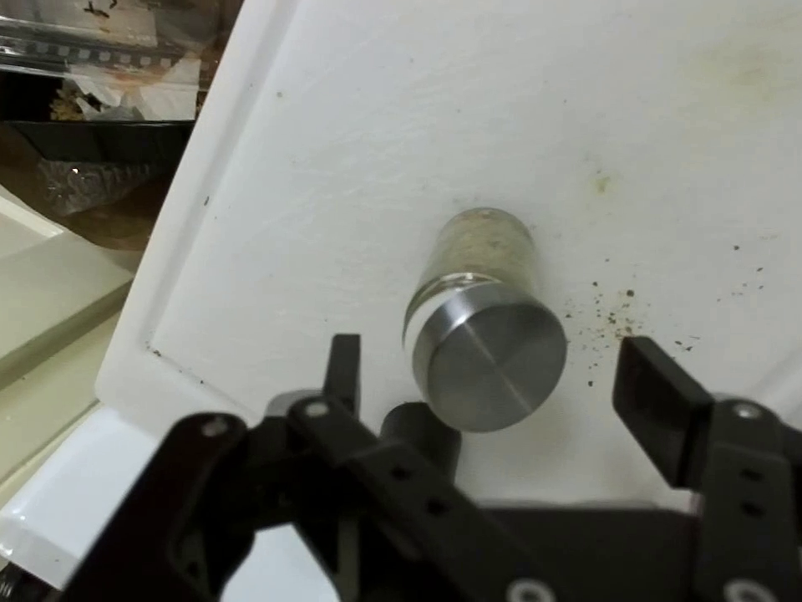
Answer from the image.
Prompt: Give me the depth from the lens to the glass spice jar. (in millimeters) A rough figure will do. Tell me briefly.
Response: It's roughly 171 millimeters from the lens.

